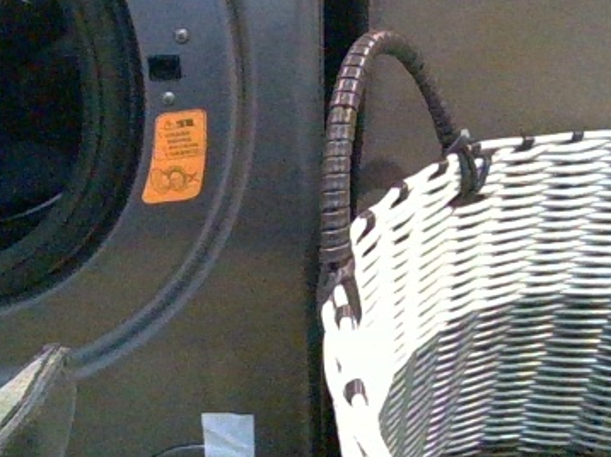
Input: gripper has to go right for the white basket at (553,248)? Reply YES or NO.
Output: YES
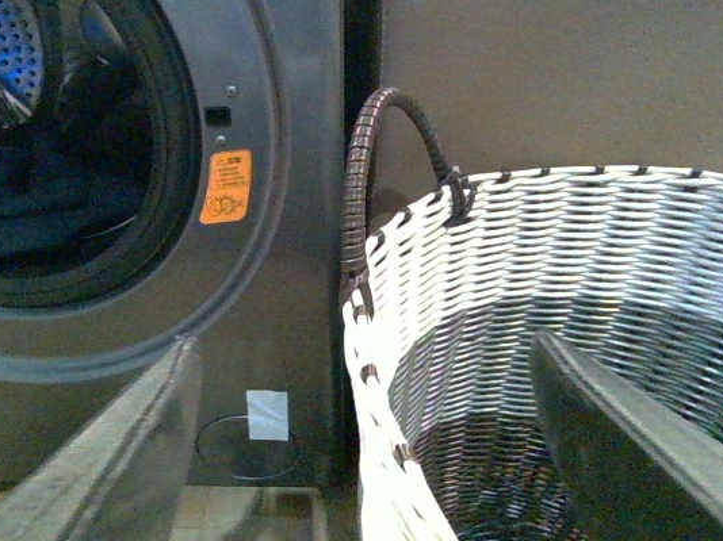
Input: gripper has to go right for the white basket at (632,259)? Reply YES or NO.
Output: YES
